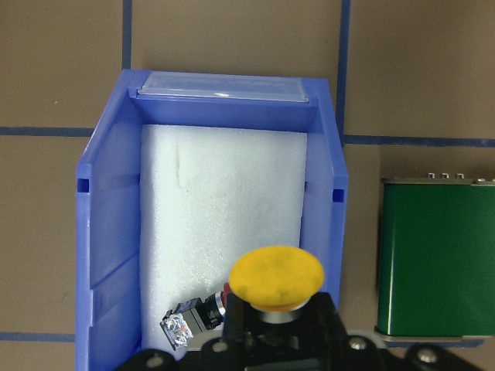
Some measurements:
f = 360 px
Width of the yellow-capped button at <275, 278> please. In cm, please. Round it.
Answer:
4 centimetres.
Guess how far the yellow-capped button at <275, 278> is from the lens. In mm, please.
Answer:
154 millimetres.
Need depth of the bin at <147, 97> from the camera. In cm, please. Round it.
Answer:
34 centimetres.
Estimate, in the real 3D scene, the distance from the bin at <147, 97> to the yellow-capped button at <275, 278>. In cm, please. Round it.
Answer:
24 centimetres.
